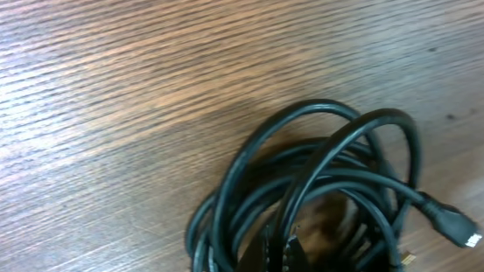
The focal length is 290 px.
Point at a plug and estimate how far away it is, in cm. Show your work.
Position in the image: (454, 226)
Opposite edges: (438, 232), (456, 208)
Size in the image = sqrt((456 - 438)^2 + (232 - 208)^2) = 30 px
Physical size ≈ 1.4 cm
Depth = focal length * physical size / size in the image = 290 * 1.4 / 30 = 13.5 cm
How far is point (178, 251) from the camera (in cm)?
15.6
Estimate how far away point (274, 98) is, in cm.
14.8
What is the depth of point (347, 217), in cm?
18.0
